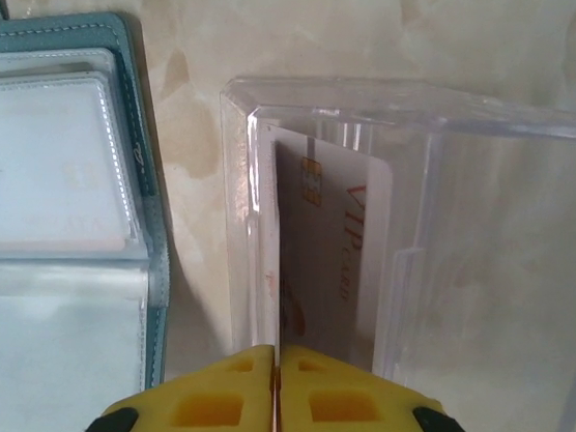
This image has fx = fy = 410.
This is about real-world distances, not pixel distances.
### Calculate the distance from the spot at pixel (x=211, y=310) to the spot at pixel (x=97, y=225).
5 centimeters

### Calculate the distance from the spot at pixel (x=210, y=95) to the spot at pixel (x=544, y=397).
16 centimeters

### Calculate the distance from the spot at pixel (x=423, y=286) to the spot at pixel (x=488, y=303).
2 centimeters

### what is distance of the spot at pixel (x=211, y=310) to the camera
16 centimeters

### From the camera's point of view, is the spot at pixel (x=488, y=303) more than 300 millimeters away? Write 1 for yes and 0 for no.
0

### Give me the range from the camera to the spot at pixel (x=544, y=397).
16 centimeters

